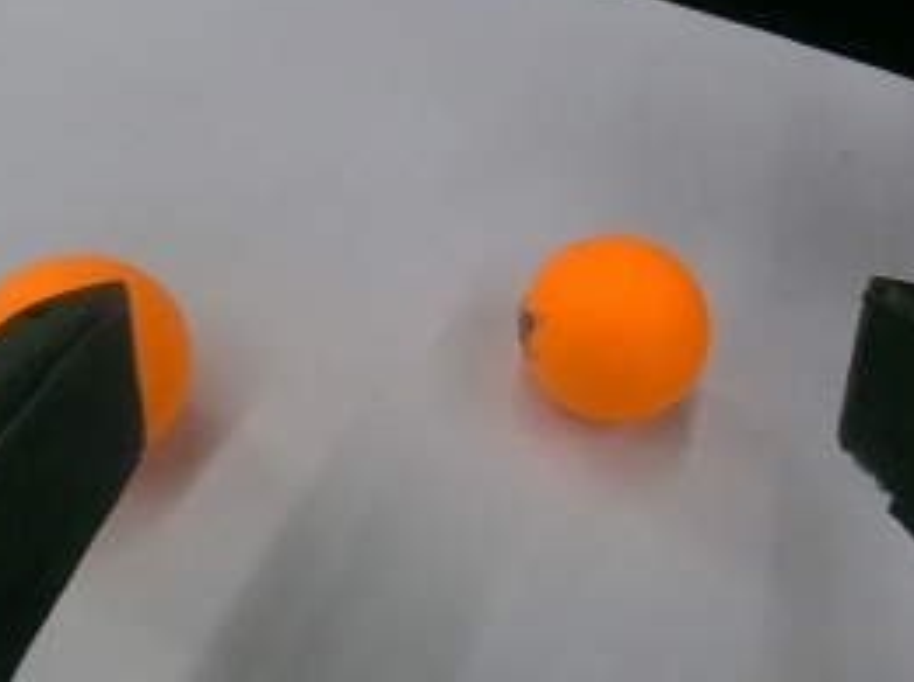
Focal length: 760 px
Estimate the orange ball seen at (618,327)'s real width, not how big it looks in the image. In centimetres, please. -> around 3.8 centimetres
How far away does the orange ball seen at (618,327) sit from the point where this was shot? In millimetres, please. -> around 148 millimetres
